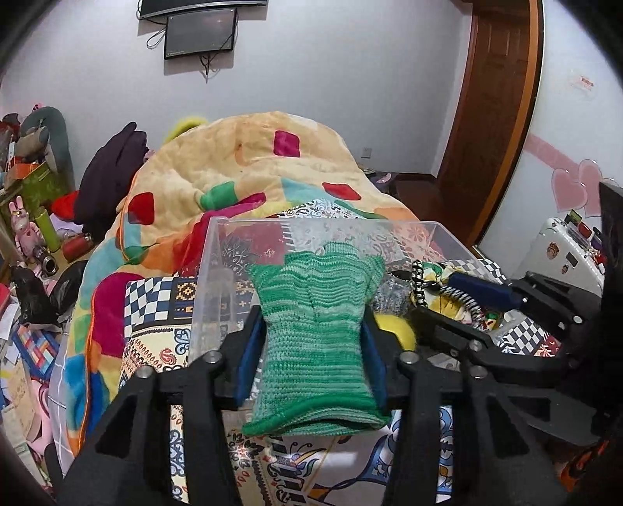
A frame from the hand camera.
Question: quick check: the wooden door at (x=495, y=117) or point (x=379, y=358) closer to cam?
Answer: Point (x=379, y=358).

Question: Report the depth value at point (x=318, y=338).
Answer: 9.4 cm.

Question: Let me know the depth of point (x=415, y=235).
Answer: 26.5 cm.

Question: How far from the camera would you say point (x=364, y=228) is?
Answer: 24.6 cm.

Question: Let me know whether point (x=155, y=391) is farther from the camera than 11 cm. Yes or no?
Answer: No.

